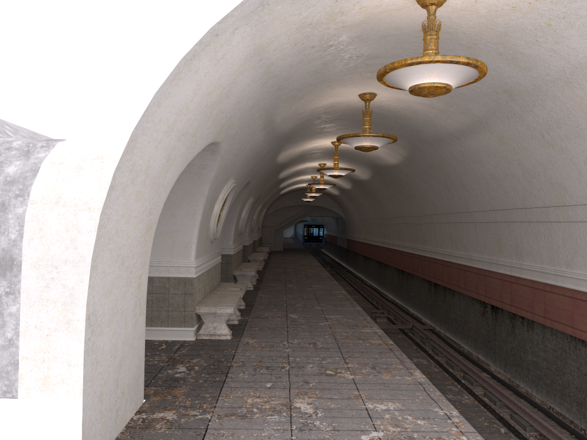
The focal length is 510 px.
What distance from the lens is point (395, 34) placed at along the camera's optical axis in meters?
5.74

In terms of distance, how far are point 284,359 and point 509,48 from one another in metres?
4.70

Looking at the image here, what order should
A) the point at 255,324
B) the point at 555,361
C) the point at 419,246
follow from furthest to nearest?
the point at 419,246, the point at 255,324, the point at 555,361

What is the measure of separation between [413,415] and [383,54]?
4.27 m

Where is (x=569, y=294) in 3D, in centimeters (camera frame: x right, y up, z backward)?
(406, -110, -748)

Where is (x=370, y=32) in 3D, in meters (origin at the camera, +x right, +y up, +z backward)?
(0.85, 2.07, -5.62)

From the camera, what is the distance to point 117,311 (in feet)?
13.9

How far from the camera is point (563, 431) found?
23.6ft

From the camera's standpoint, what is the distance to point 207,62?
4038mm

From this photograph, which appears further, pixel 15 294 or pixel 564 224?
pixel 564 224

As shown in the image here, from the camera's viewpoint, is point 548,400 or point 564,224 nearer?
point 564,224

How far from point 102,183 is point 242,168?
456 centimetres

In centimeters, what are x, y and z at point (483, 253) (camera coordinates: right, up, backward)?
(399, -70, -1066)

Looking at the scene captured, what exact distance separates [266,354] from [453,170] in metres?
5.92

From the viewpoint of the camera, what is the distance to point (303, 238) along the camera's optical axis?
48.9 metres

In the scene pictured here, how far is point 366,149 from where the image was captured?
835 centimetres

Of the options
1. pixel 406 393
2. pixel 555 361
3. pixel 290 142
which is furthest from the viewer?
pixel 290 142

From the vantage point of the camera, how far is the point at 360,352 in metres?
7.32

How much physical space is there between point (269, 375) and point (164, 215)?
10.1ft

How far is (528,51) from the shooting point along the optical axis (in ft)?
18.0

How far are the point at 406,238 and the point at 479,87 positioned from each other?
10.8 metres

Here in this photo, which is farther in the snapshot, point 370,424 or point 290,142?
point 290,142

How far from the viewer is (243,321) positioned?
371 inches
